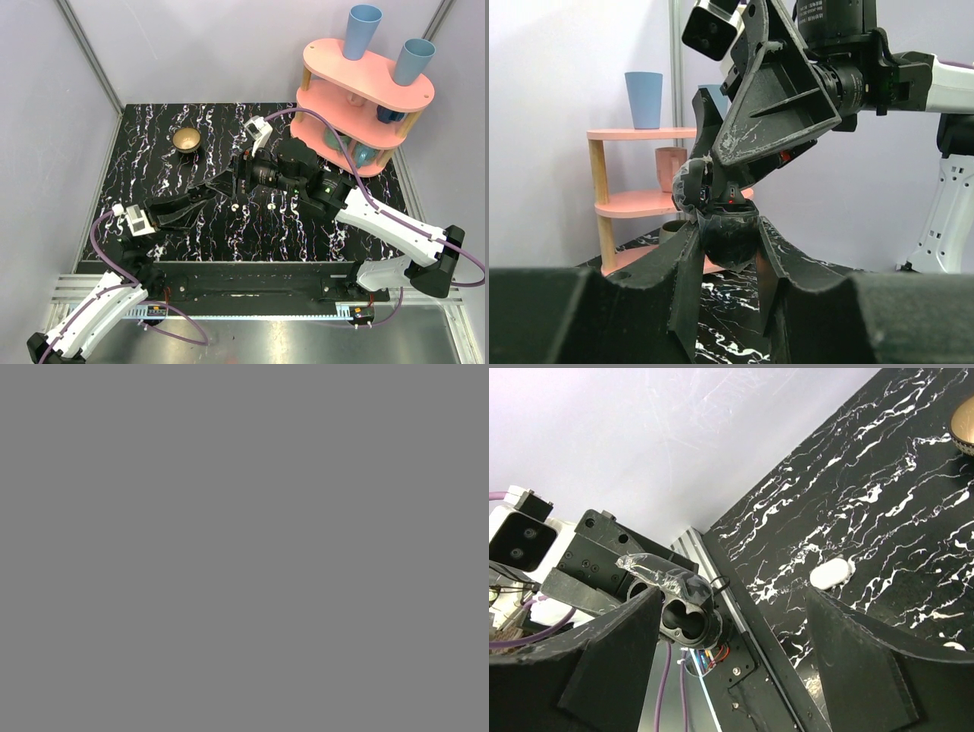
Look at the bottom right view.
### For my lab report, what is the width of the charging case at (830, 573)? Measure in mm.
~38 mm

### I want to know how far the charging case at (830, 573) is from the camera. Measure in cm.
~48.8 cm

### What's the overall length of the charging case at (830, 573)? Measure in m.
~0.070 m

